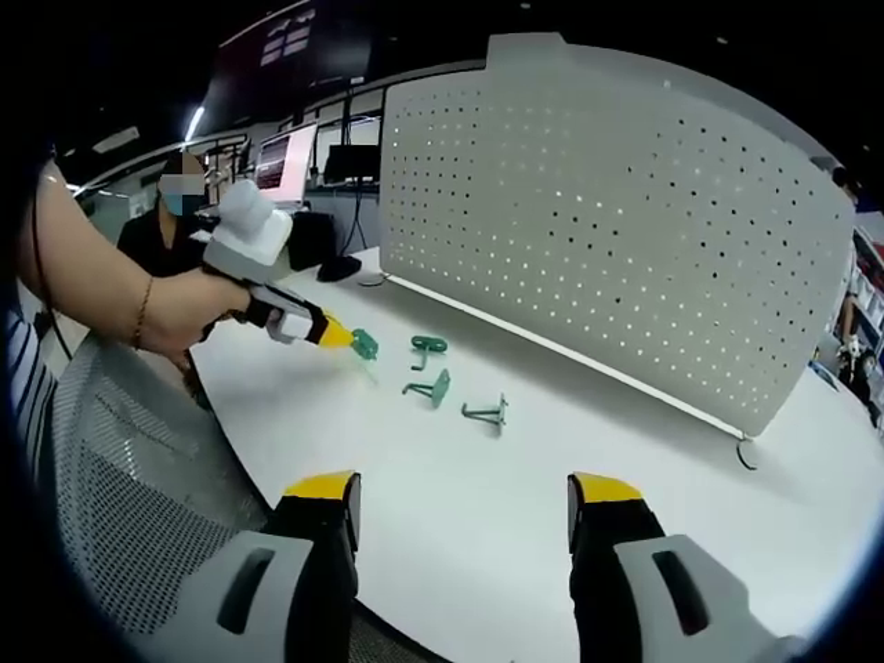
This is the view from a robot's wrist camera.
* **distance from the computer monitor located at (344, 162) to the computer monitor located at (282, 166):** 2319 millimeters.
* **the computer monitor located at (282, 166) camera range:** 597 millimeters.
